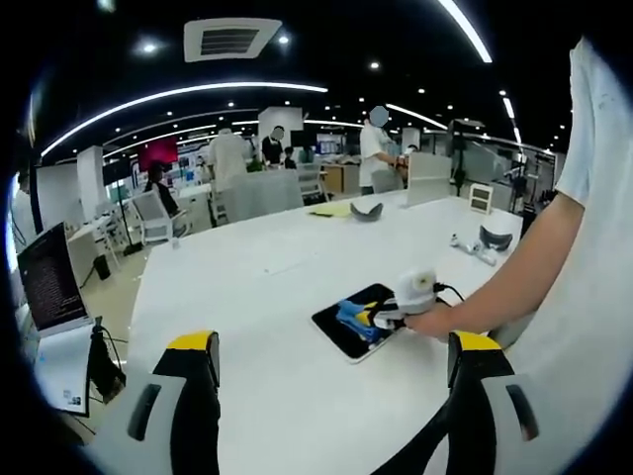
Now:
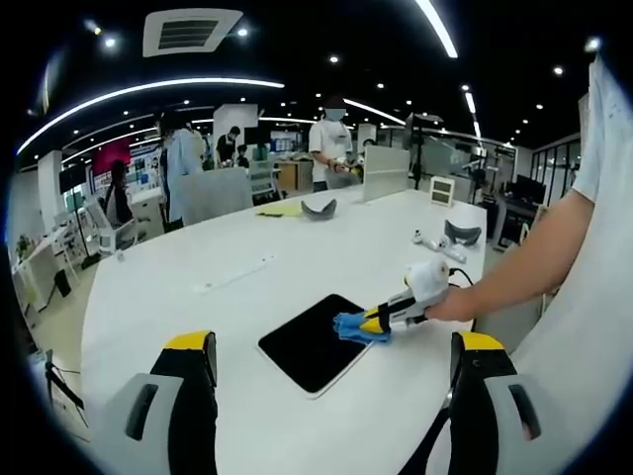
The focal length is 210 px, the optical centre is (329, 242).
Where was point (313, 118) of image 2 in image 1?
[357, 121]
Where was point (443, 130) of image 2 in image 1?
[485, 135]
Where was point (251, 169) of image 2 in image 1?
[298, 171]
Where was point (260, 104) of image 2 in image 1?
[304, 107]
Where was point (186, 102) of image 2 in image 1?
[230, 104]
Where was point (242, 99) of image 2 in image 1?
[286, 102]
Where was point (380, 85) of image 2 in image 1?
[421, 90]
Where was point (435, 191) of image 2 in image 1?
[474, 198]
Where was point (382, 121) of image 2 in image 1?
[425, 125]
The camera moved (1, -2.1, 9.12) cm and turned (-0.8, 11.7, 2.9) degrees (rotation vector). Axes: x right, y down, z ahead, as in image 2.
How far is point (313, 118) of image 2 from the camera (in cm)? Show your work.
In image 1: (357, 121)
Lens distortion: too large to triangulate
Depth by eye ≈ 545.7 cm
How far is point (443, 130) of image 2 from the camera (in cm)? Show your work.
In image 1: (485, 135)
Lens distortion: too large to triangulate
Depth by eye ≈ 501.7 cm
